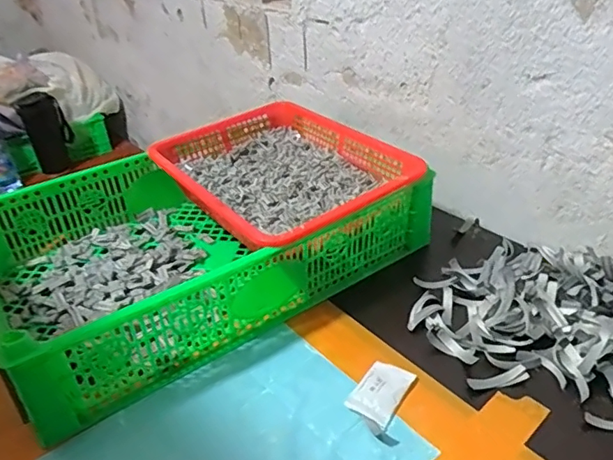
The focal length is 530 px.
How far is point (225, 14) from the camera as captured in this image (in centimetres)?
95.6

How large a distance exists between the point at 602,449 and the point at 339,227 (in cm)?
30.2

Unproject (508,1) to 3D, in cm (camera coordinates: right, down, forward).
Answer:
(21.3, -24.0, 56.0)

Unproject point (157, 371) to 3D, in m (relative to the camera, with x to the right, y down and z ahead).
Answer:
(-0.138, 0.131, 0.493)

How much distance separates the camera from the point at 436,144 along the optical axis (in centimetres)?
70.2

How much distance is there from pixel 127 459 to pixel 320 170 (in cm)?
40.1

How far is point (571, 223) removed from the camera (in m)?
0.60

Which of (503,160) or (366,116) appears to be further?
(366,116)

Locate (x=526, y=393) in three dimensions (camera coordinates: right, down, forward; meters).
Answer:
(0.195, 0.145, 0.468)

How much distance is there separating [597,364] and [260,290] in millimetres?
316

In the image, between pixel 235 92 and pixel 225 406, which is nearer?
pixel 225 406

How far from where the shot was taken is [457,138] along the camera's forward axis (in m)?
0.68

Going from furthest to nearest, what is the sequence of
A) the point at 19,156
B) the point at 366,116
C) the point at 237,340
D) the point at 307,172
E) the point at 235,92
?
the point at 19,156
the point at 235,92
the point at 366,116
the point at 307,172
the point at 237,340

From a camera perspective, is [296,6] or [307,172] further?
[296,6]

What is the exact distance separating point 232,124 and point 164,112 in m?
0.62

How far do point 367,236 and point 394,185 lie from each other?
0.07 meters

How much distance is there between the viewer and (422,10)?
0.65 metres

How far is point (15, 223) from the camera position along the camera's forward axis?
612 mm

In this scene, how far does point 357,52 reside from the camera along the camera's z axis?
0.75 meters

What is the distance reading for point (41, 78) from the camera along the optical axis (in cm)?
129.9

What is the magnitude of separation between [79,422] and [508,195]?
530 millimetres

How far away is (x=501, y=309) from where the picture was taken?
21.39 inches

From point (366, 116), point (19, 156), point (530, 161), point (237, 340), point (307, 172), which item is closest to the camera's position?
point (237, 340)
